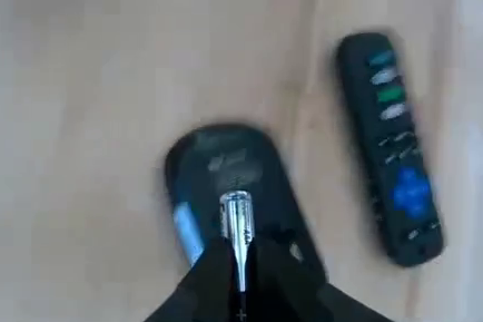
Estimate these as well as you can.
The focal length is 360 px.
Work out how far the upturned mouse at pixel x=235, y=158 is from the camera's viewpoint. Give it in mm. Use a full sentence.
Along the camera's viewing axis, the upturned mouse at pixel x=235, y=158 is 176 mm out.

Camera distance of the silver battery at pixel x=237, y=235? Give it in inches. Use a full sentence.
From the lens, the silver battery at pixel x=237, y=235 is about 3.8 in away.

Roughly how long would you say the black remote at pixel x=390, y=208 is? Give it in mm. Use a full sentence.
The overall length of the black remote at pixel x=390, y=208 works out to 140 mm.

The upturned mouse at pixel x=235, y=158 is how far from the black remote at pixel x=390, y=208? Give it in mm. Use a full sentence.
A string stretched from the black remote at pixel x=390, y=208 to the upturned mouse at pixel x=235, y=158 would measure 101 mm.

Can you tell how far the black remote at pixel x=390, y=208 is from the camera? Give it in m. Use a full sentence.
From the viewpoint of this photo, the black remote at pixel x=390, y=208 is 0.208 m away.

